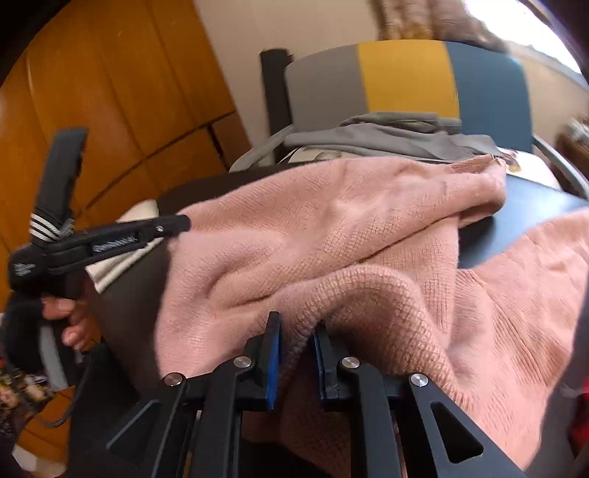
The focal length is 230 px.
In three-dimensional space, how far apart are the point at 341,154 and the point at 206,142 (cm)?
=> 82.7 centimeters
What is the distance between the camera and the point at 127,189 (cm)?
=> 77.6 centimeters
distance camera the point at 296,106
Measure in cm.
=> 88.8 centimeters
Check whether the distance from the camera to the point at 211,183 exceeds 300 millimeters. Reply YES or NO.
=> YES
